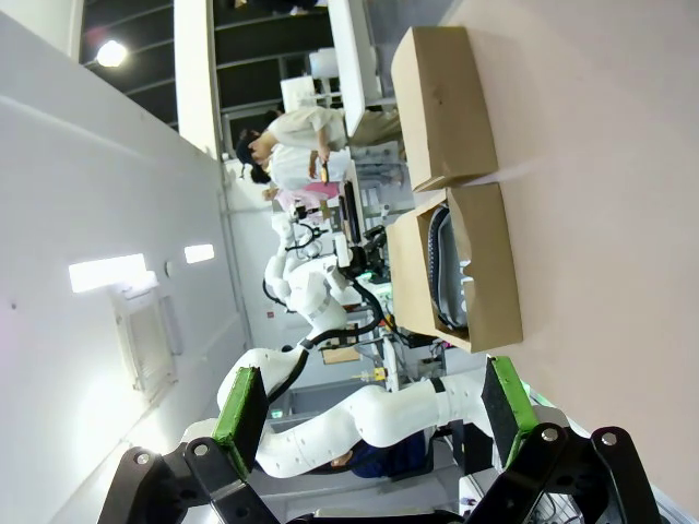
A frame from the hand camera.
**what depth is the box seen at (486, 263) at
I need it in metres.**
0.555 m

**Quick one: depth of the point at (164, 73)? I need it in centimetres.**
504.0 cm

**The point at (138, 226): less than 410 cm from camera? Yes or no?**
yes

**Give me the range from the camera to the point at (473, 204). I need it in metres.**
0.553 m

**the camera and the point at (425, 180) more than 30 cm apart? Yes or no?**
yes

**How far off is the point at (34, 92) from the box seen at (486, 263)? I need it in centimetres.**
230.5 cm

